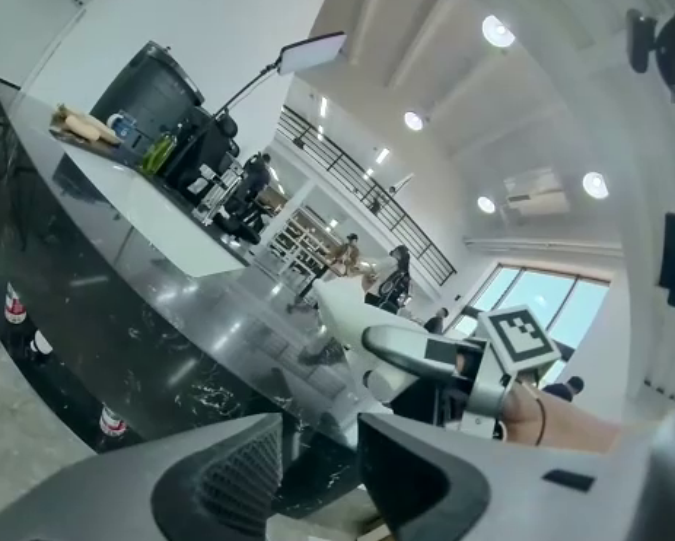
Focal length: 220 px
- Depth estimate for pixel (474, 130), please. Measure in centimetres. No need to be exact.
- Approx. 480 cm.
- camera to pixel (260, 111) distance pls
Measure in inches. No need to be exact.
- Approx. 113 in.
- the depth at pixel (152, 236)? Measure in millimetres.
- Approx. 251 mm.
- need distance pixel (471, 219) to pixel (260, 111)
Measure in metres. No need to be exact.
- Approx. 6.86 m.
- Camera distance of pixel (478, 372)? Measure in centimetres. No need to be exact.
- Approx. 17 cm.
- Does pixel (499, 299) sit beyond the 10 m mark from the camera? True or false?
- False.
